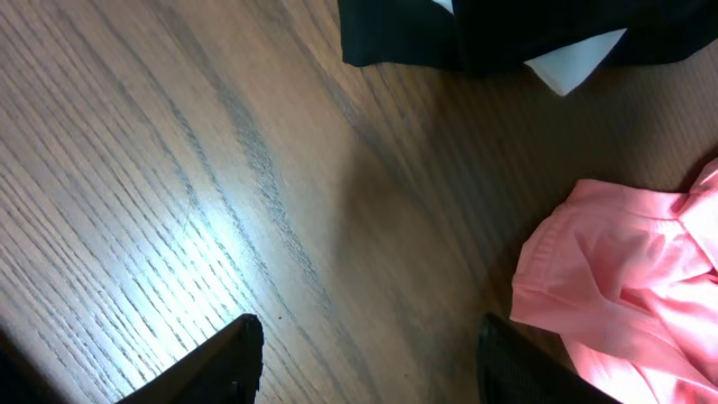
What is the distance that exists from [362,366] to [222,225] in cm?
10.2

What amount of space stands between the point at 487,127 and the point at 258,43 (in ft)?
0.386

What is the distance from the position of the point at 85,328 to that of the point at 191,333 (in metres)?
0.049

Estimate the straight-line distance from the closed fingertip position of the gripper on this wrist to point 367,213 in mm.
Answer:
91

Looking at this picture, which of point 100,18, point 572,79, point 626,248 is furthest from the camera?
point 626,248

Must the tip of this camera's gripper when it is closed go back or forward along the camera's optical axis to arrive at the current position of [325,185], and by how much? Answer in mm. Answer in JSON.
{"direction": "forward", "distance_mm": 83}

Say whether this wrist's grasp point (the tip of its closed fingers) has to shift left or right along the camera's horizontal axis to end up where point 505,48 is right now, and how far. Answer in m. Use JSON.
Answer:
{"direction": "right", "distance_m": 0.047}

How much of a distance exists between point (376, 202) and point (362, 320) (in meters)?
0.061

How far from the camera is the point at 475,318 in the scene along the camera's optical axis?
19.3 cm

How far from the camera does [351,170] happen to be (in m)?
0.178

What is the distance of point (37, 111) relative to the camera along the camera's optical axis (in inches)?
6.34

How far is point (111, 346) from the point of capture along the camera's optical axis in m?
0.175

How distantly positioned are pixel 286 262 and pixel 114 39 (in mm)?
127

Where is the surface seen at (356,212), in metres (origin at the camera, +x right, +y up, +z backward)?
(-0.003, -0.005, -0.181)

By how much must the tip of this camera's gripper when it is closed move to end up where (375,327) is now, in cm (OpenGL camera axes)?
(0.8, -3.0, -9.3)

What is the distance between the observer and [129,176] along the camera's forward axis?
0.551 feet

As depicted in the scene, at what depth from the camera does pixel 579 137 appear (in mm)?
189

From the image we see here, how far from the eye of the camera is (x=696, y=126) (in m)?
0.195

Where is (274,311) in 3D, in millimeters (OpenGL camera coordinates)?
(-44, -54, -182)

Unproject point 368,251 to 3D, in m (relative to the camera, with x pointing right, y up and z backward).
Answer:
(0.003, -0.025, -0.183)

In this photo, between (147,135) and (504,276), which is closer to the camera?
(147,135)

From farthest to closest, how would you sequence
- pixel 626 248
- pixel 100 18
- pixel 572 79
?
pixel 626 248 → pixel 100 18 → pixel 572 79

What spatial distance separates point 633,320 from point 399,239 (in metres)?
0.121

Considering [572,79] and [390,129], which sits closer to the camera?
[572,79]

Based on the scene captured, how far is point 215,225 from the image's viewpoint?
174 mm

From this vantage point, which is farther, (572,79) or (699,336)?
(699,336)

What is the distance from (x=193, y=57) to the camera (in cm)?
16.5
